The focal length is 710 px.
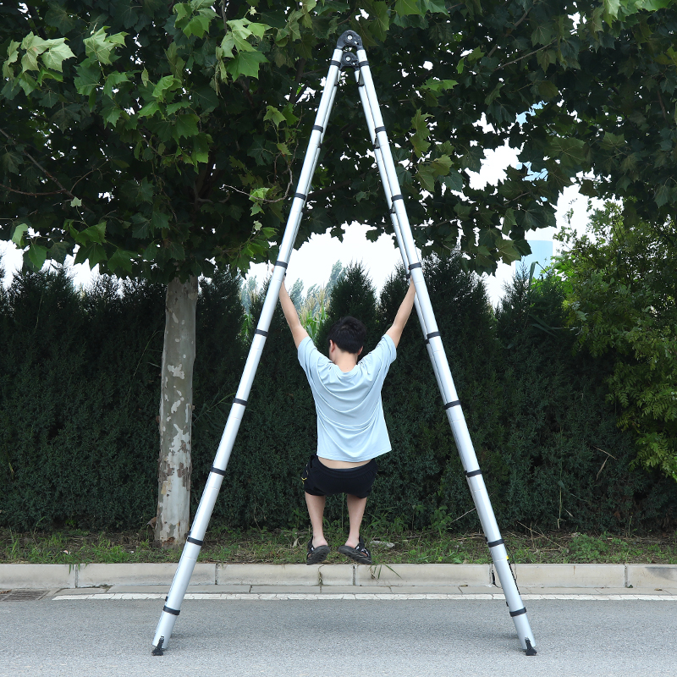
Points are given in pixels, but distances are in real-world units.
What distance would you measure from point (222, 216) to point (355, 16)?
6.13 ft

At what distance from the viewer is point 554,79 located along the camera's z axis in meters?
6.01

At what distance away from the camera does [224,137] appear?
549 centimetres

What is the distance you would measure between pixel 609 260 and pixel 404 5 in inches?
159

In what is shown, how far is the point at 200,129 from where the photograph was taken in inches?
205

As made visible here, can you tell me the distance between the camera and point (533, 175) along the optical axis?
5793 mm

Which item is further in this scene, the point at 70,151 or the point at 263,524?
the point at 263,524

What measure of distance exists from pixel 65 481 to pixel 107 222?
8.72ft

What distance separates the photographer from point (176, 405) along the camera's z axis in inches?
246

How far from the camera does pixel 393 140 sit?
19.9 feet

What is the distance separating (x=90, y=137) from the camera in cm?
557

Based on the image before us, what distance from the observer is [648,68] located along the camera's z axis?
5902 millimetres

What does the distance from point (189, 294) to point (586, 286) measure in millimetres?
3826

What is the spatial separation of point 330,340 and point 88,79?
2.17m

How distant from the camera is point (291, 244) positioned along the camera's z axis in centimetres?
436

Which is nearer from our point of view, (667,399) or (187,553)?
(187,553)

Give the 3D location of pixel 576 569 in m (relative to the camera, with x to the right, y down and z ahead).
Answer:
(1.99, 1.93, 5.92)

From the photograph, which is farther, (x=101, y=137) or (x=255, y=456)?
(x=255, y=456)

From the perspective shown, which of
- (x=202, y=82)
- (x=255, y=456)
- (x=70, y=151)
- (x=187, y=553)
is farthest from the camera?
(x=255, y=456)

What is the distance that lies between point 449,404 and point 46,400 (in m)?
4.18

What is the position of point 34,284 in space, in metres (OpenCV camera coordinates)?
(-2.99, -0.53, 6.96)

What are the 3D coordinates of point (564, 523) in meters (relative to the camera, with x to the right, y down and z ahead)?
(2.25, 1.85, 7.09)

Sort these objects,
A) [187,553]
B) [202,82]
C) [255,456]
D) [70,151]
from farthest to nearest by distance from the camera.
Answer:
1. [255,456]
2. [70,151]
3. [202,82]
4. [187,553]
